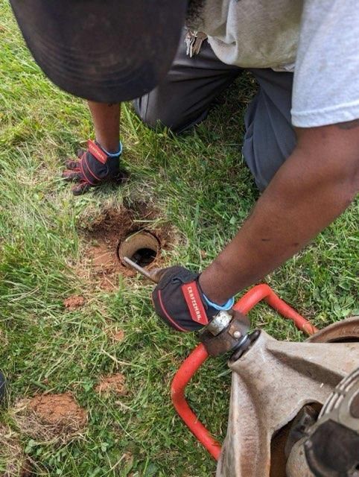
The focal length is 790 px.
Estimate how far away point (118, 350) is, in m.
1.706
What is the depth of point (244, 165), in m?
1.894
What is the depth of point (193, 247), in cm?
179.7
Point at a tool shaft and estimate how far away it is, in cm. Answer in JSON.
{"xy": [138, 268], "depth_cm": 164.0}
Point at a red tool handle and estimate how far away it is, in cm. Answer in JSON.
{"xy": [203, 356], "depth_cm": 153.9}
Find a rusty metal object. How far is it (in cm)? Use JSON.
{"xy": [225, 332], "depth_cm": 146.7}
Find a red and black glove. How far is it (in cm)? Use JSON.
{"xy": [182, 300], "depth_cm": 150.3}
